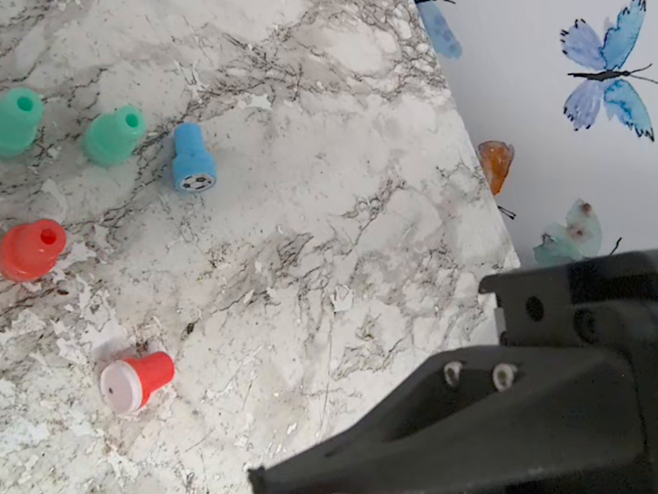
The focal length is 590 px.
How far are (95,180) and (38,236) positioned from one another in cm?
6.9

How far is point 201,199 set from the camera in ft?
1.272

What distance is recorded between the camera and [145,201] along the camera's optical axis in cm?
35.7

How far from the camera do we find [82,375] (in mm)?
312

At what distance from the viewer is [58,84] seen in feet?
1.095

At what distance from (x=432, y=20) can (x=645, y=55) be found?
0.807ft

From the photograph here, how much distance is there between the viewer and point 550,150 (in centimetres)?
69.1

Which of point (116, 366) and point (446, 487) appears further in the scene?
point (116, 366)

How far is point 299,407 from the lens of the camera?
0.411 m

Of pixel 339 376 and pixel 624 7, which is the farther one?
pixel 624 7

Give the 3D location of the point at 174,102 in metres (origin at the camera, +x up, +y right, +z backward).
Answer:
(0.091, -0.103, -0.388)

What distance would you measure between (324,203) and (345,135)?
7.2 cm

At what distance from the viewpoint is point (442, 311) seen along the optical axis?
0.556 metres

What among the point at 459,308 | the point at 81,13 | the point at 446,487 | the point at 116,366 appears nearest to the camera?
the point at 446,487

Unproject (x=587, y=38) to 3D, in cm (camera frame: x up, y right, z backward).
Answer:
(21.1, 27.8, -62.4)

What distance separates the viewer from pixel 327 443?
0.469ft

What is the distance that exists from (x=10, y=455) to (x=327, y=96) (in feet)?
1.125

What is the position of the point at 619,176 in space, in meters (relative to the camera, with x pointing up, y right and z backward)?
(0.076, 0.323, -0.655)

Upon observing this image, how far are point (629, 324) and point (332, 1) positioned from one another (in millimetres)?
479

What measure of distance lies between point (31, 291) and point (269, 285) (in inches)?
6.20

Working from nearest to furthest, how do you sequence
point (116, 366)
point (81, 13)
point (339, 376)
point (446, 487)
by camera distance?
point (446, 487) → point (116, 366) → point (81, 13) → point (339, 376)

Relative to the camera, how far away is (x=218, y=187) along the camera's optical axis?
1.313 feet

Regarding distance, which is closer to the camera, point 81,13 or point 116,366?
point 116,366
